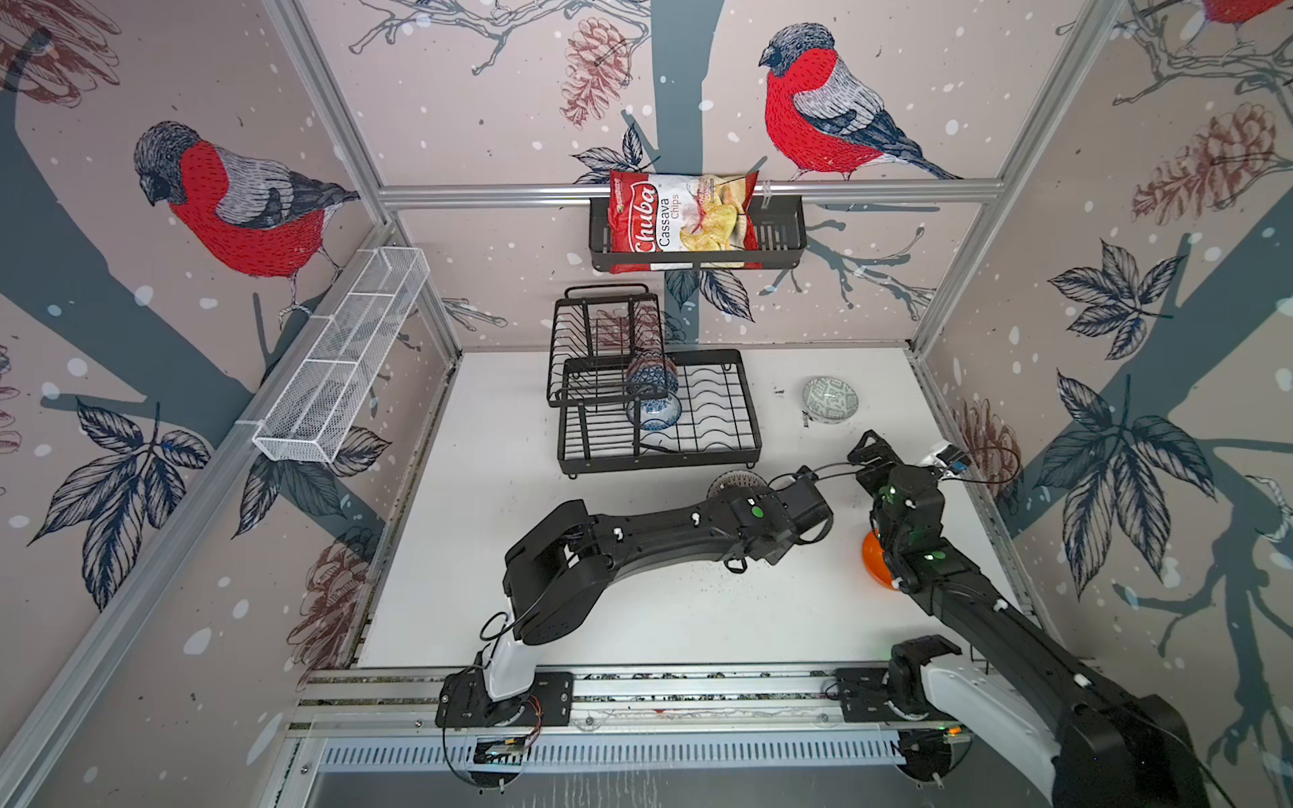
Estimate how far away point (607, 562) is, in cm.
46.4
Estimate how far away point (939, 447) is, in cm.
73.6
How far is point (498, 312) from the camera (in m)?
1.220
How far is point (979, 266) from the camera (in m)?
1.066
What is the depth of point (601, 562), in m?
0.461
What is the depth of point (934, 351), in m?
1.257
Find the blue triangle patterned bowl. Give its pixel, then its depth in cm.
(652, 374), 112.5 cm
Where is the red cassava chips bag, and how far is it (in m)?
(657, 221), 0.913 m
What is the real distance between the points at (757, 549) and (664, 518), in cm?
13.4
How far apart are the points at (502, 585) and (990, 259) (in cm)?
112.5
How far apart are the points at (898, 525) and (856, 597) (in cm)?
27.3
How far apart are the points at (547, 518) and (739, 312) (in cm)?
86.3
